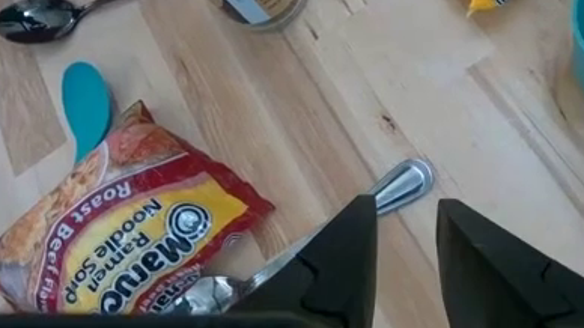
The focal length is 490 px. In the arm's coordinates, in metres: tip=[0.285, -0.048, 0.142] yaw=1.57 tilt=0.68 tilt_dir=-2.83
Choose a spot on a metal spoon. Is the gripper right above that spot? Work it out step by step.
Metal spoon: pixel (401, 181)
Spot straight below the gripper: (456, 250)
Gap right in the image ≈ -0.027 m
Gap up in the image ≈ 0.037 m
Image right, in the arm's axes = (cos(yaw), sin(yaw)) = (cos(1.57), sin(1.57)) = (0.001, 1.000)
Image up, in the arm's axes = (-sin(yaw), cos(yaw)) = (-1.000, 0.001)
Move = gap right * image right + gap up * image up = -0.027 * (0.001, 1.000) + 0.037 * (-1.000, 0.001) = (-0.037, -0.027) m
New position = tip + move = (0.285, -0.048) + (-0.037, -0.027) = (0.248, -0.075) m
Length of the move = sqrt((-0.037)^2 + (-0.027)^2) = 0.046 m
Lined up (within 0.02 m)? 0.046 >= 0.02, so no
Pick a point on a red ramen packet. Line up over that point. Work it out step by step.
Red ramen packet: pixel (122, 223)
Spot straight below the gripper: (456, 250)
Gap right in the image ≈ -0.168 m
Gap up in the image ≈ 0.013 m
Image right, in the arm's axes = (cos(yaw), sin(yaw)) = (cos(1.57), sin(1.57)) = (0.001, 1.000)
Image up, in the arm's axes = (-sin(yaw), cos(yaw)) = (-1.000, 0.001)
Move = gap right * image right + gap up * image up = -0.168 * (0.001, 1.000) + 0.013 * (-1.000, 0.001) = (-0.013, -0.168) m
New position = tip + move = (0.285, -0.048) + (-0.013, -0.168) = (0.272, -0.216) m
Length of the move = sqrt((-0.013)^2 + (-0.168)^2) = 0.169 m
Lined up to begin with (within 0.02 m)? 0.169 >= 0.02, so no
